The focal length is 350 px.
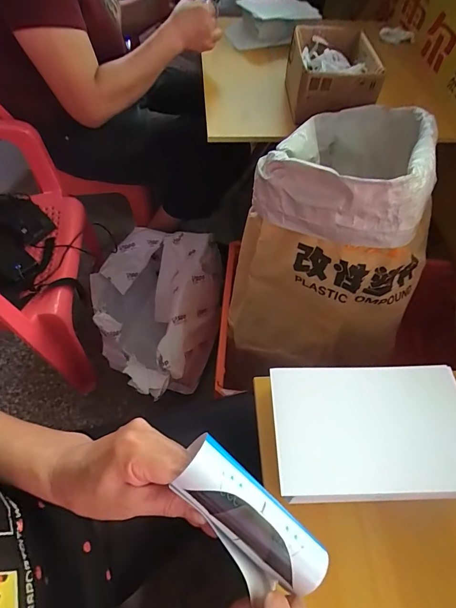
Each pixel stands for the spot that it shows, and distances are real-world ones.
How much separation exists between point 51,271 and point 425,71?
3.626 feet

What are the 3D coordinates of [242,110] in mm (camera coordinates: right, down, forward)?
(36, -492, 890)

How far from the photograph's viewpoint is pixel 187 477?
0.779ft

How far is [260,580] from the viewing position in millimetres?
250

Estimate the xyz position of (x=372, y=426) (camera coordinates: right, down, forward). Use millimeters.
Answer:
(148, 126, 359)

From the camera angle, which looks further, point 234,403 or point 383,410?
point 234,403

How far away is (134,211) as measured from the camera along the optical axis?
1.09 meters

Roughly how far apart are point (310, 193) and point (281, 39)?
29.53 inches

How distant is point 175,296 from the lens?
883 mm

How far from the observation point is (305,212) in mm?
498

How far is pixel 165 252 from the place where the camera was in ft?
3.42

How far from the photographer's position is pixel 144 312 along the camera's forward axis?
4.001 ft

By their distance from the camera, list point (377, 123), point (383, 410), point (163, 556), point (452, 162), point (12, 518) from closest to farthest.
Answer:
point (12, 518) < point (383, 410) < point (163, 556) < point (377, 123) < point (452, 162)

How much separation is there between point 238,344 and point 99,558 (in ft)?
1.43

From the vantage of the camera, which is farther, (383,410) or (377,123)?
(377,123)

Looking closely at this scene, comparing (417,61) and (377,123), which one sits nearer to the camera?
(377,123)

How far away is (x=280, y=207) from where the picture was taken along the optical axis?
525mm

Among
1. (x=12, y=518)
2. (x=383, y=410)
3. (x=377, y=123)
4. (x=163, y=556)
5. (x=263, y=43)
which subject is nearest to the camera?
(x=12, y=518)

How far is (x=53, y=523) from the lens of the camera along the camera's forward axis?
0.34 meters

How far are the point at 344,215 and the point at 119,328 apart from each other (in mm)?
585

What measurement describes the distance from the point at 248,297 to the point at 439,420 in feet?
1.28

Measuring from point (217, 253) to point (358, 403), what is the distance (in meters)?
0.75

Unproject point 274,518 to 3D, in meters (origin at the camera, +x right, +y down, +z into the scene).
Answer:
(0.033, 0.150, 0.243)
